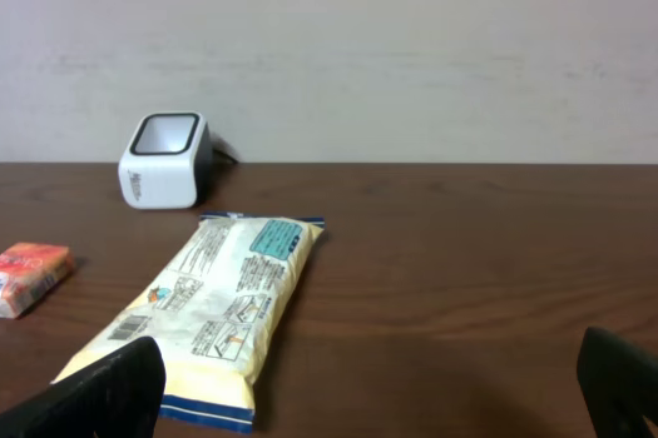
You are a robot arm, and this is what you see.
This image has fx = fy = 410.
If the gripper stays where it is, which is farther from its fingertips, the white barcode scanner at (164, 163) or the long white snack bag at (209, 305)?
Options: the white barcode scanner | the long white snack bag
the white barcode scanner
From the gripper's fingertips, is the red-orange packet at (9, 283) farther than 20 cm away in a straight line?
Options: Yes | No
Yes
